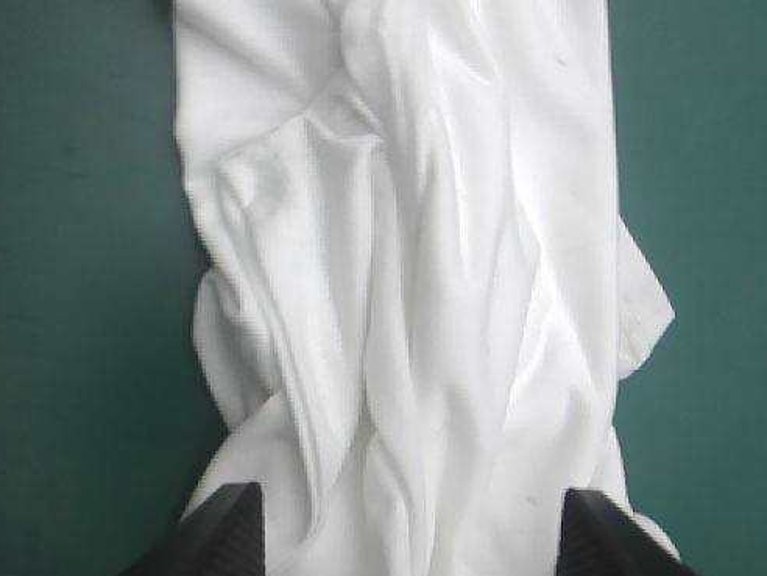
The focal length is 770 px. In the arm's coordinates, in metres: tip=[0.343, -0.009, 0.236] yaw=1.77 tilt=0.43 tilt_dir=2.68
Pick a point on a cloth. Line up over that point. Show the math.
Cloth: pixel (431, 297)
Where the gripper would land: (304, 436)
Error right in the picture ≈ 0.038 m
Error up in the picture ≈ 0.042 m
Picture right, in the arm's axes = (cos(yaw), sin(yaw)) = (cos(1.77), sin(1.77)) = (-0.198, 0.980)
Picture up, in the arm's axes = (-sin(yaw), cos(yaw)) = (-0.980, -0.198)
Move = error right · picture right + error up · picture up = 0.038 · (-0.198, 0.980) + 0.042 · (-0.980, -0.198) = (-0.049, 0.029) m
New position = tip + move = (0.343, -0.009) + (-0.049, 0.029) = (0.294, 0.020) m
Distance to move = √((-0.049)² + 0.029²) = 0.057 m
Lined up before the move (within 0.02 m)? 0.057 ≥ 0.02, so no
